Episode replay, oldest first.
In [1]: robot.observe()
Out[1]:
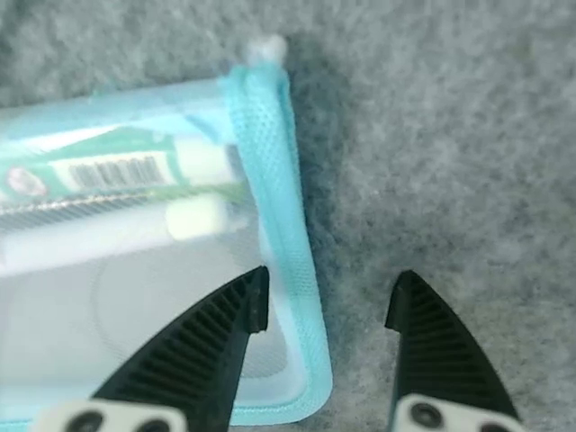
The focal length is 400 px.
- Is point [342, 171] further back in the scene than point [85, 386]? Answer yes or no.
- No.
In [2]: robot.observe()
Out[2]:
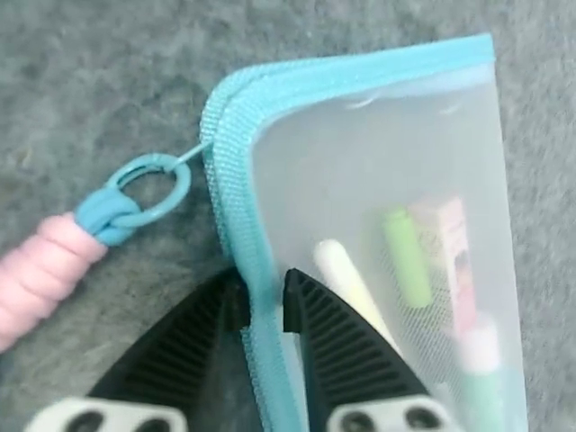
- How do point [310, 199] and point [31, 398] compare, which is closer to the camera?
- Looks like point [31, 398].
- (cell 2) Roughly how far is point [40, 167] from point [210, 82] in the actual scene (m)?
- 0.047 m or so.
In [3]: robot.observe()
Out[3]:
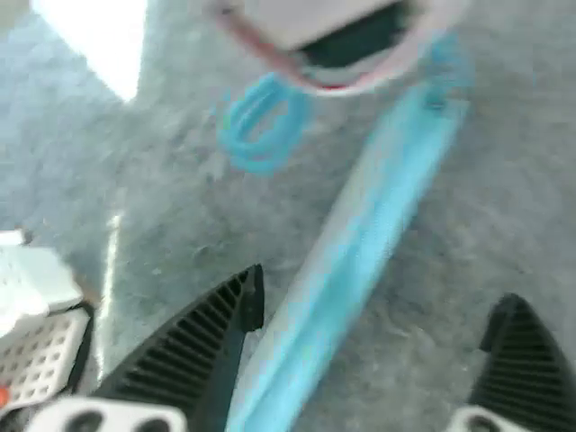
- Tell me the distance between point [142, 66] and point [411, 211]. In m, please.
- About 0.221 m.
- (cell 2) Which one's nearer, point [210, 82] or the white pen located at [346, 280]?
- Point [210, 82], I think.
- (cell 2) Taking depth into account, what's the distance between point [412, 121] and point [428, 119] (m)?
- approx 0.010 m
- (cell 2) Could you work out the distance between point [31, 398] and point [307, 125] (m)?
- I get 0.104 m.
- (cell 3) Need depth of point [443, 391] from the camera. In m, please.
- That's 0.279 m.
